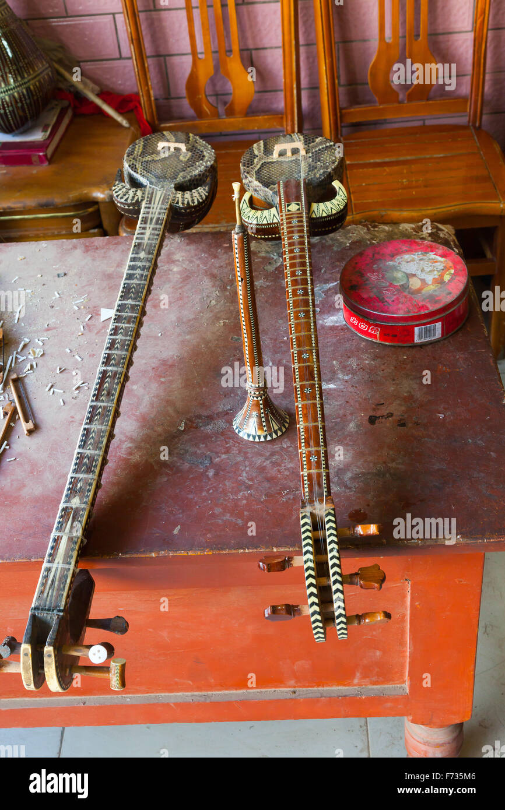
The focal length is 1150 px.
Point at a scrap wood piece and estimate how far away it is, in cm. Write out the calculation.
Position in the image: (20, 407)
Edge pixels: (12, 374), (30, 432)
Apparent size = √((30 − 12)² + (432 − 374)²) = 61 px
Physical size ≈ 9.5 cm
Depth = focal length × physical size / apparent size = 1150 × 9.5 / 61 = 179.1 cm
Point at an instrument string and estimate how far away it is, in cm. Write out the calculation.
Position in the image: (315, 366)
Edge pixels: (295, 133), (315, 564)
Apparent size = √((315 − 295)² + (564 − 133)²) = 431 px
Physical size ≈ 59.0 cm
Depth = focal length × physical size / apparent size = 1150 × 59.0 / 431 = 157.4 cm
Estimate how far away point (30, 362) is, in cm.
187.9
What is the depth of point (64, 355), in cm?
188.5
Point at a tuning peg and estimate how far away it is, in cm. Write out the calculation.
Position in the image: (326, 612)
Edge pixels: (266, 610), (389, 618)
Apparent size = √((389 − 266)² + (618 − 610)²) = 123 px
Physical size ≈ 15.7 cm
Depth = focal length × physical size / apparent size = 1150 × 15.7 / 123 = 146.8 cm
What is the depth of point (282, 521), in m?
1.614
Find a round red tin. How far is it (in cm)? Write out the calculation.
Position in the image: (405, 292)
Edge pixels: (342, 294), (467, 289)
Apparent size = √((467 − 342)² + (294 − 289)²) = 125 px
Physical size ≈ 20.1 cm
Depth = focal length × physical size / apparent size = 1150 × 20.1 / 125 = 184.9 cm
